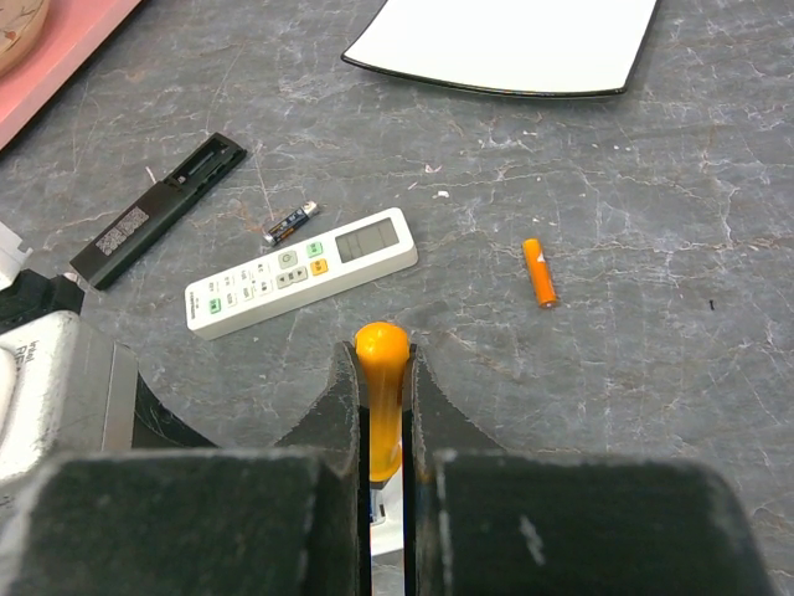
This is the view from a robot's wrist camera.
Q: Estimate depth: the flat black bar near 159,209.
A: 35.7 cm
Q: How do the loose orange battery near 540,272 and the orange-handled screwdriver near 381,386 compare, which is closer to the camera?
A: the orange-handled screwdriver
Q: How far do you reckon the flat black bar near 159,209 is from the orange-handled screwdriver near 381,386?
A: 29.6 cm
